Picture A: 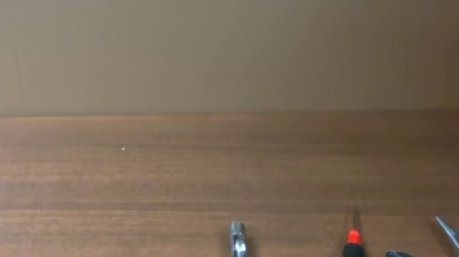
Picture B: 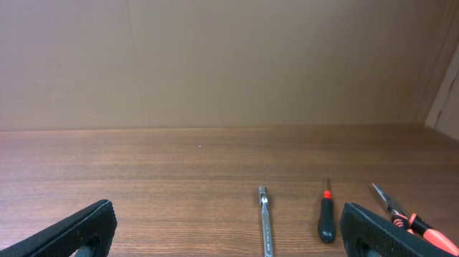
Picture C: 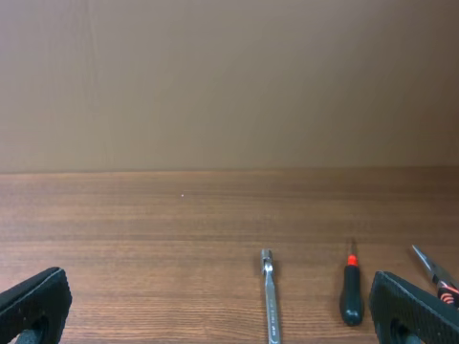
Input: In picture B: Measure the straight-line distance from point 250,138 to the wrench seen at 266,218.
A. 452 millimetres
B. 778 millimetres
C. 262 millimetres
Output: C
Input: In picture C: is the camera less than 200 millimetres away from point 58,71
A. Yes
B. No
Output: B
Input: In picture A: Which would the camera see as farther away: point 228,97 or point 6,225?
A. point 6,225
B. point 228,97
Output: B
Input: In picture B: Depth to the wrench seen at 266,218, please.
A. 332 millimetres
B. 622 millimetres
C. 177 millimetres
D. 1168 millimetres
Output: A
